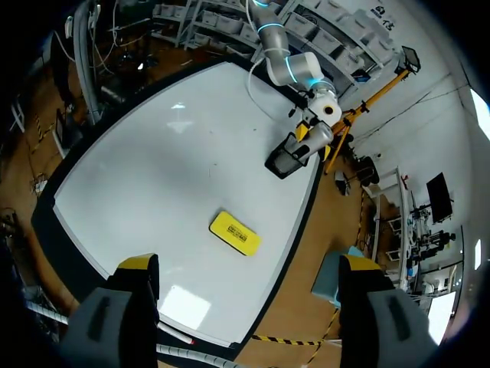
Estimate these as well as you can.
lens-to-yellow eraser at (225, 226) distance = 324 mm
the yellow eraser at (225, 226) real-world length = 108 mm
